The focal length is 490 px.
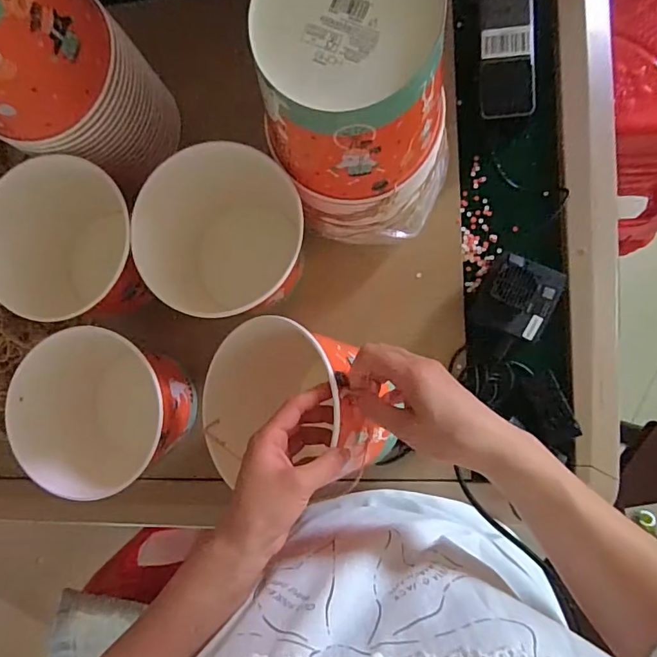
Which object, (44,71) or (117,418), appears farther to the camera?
(117,418)

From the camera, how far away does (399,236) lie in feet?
1.793

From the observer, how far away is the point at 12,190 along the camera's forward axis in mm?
510

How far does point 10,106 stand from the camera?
16.40 inches

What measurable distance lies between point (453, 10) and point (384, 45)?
321mm

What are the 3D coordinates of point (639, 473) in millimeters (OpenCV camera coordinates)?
(535, 254, 860)

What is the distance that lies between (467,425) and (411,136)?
0.227m

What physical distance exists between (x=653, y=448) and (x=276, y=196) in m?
0.766

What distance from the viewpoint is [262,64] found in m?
0.342

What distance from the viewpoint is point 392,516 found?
448mm

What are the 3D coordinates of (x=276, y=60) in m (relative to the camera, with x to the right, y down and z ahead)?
(-0.036, -0.182, 0.344)

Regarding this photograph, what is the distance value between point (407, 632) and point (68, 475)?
0.368m

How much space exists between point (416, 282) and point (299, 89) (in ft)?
0.916

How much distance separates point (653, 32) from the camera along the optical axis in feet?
2.419

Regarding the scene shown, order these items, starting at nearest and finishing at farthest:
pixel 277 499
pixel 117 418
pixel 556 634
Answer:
pixel 556 634 < pixel 277 499 < pixel 117 418

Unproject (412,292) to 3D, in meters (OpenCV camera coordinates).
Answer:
(0.095, -0.039, 0.568)

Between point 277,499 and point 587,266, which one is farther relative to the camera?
point 587,266

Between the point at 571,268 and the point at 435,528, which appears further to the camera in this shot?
the point at 571,268

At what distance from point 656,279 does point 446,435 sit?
122.4cm

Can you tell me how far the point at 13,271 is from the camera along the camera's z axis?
0.519 metres

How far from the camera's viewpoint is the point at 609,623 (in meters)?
0.328

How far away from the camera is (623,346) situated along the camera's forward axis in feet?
4.200

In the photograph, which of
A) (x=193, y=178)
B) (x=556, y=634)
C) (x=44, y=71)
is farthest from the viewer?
(x=193, y=178)
